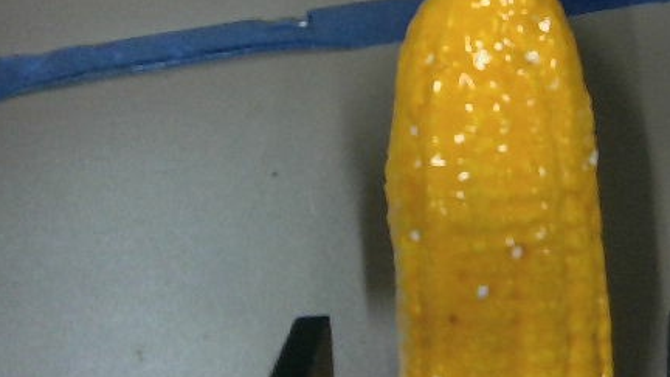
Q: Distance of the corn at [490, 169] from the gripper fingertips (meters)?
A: Around 0.05 meters to the corn at [490, 169].
